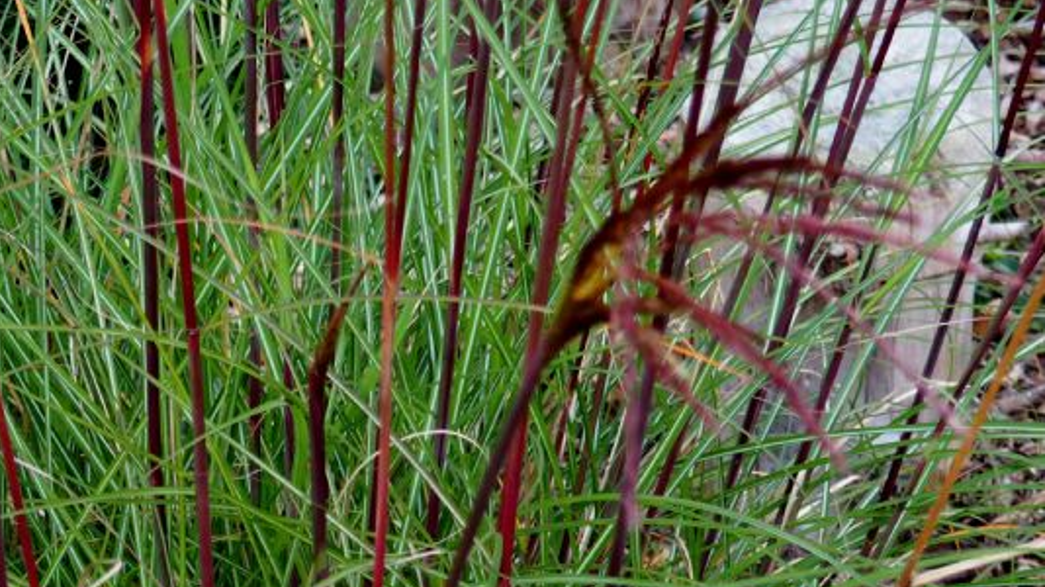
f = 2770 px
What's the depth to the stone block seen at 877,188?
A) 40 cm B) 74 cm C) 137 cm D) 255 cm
D
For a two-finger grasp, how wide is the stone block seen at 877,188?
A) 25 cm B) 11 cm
A
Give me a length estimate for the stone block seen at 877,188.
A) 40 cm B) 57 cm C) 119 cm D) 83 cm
A
